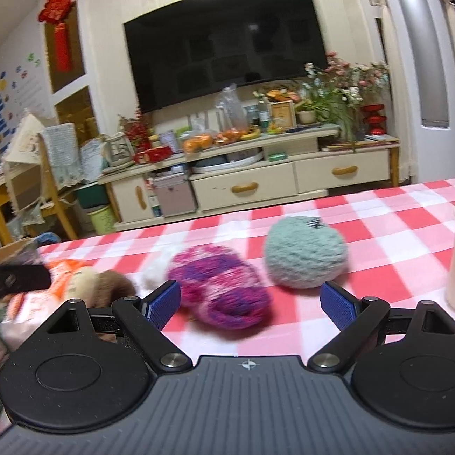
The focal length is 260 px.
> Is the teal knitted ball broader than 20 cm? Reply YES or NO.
NO
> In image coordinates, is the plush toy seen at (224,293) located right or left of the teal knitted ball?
left
